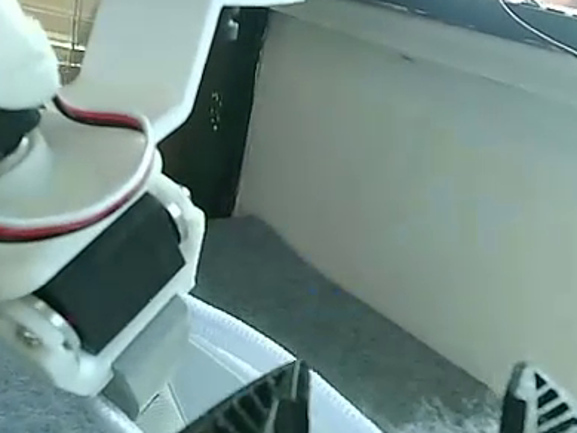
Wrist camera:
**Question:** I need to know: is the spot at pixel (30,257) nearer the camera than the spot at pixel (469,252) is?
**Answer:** yes

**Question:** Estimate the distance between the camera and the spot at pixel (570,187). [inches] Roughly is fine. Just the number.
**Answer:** 19

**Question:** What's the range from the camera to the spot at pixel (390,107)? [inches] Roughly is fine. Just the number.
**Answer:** 24

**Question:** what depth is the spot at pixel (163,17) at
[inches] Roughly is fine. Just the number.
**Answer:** 6

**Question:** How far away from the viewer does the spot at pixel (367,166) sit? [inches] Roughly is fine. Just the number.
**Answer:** 25

